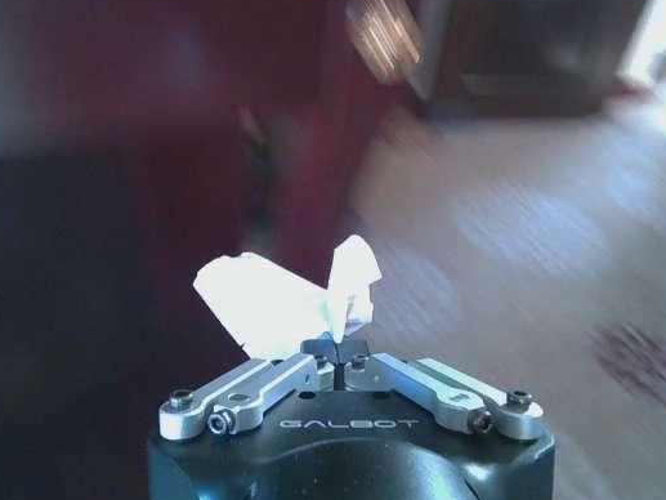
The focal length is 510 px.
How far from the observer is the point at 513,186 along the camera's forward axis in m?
1.649

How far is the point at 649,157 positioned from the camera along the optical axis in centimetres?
193.5

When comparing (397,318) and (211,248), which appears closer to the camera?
(211,248)

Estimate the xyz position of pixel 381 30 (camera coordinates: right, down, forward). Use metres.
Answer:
(0.032, -0.147, 0.332)

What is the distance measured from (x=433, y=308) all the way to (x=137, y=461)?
0.693m

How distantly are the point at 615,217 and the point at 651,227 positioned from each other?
0.101 meters

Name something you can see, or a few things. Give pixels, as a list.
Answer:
- crumpled white paper (282, 297)

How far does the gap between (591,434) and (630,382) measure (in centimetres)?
18.5

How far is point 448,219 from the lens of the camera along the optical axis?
4.785ft

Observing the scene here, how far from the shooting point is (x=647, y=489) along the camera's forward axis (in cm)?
88.9

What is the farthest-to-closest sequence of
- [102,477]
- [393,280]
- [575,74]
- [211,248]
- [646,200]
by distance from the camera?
[575,74] > [646,200] > [393,280] > [211,248] > [102,477]

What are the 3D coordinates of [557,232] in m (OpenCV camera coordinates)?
(0.636, -0.051, 1.464)

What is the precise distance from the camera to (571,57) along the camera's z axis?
1972mm

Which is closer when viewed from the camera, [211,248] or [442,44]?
[211,248]

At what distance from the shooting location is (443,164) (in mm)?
1724

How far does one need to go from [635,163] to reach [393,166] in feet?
3.078

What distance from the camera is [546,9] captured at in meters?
1.838

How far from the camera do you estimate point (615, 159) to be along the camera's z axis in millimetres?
1901
